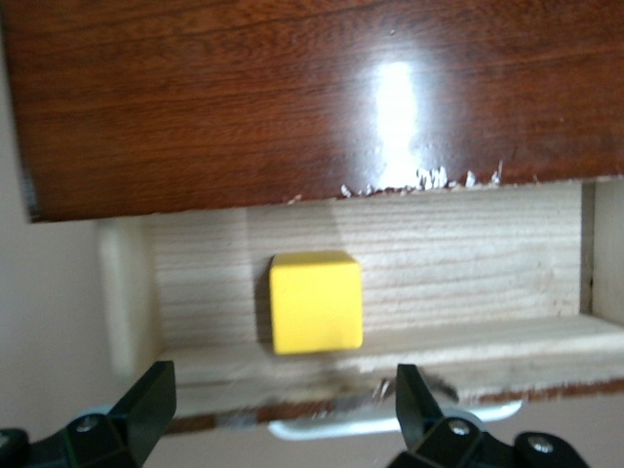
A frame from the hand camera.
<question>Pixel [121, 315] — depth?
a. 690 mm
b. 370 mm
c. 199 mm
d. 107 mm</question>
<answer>c. 199 mm</answer>
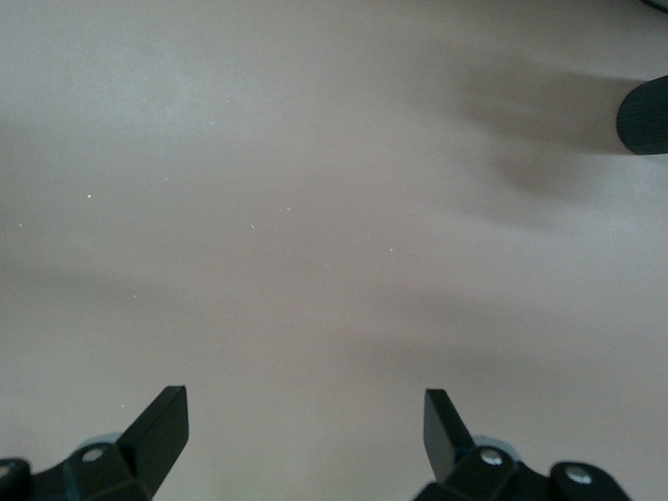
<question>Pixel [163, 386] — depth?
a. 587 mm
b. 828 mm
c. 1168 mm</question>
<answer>a. 587 mm</answer>
